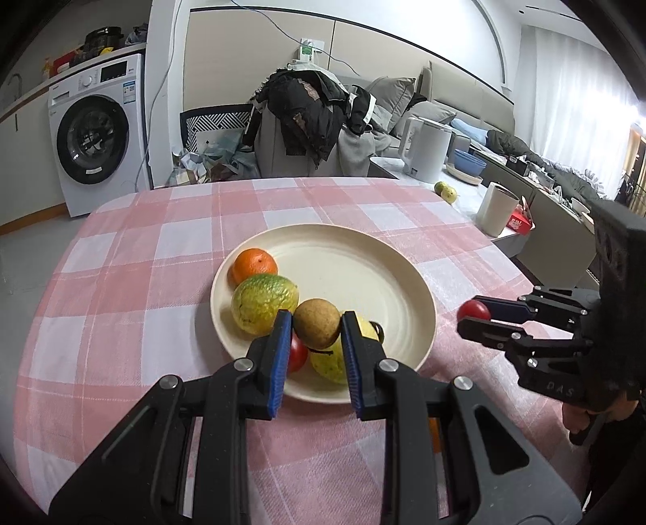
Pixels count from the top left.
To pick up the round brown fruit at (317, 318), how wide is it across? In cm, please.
Approximately 2.3 centimetres.
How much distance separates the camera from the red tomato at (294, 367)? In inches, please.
Approximately 7.3 inches.
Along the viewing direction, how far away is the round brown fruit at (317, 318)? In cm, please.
Approximately 11.6 centimetres.
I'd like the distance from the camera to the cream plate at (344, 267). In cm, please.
Approximately 31.8 centimetres.
